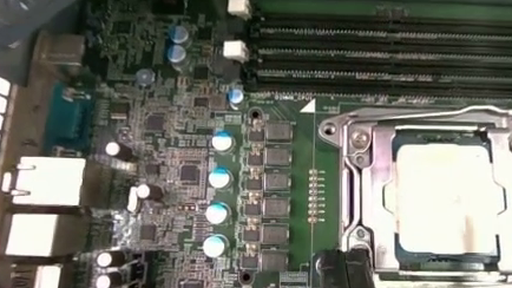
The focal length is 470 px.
How wide is the cpu, so I know how far to open the claw? around 50 millimetres
Camera-to-cpu range? around 192 millimetres
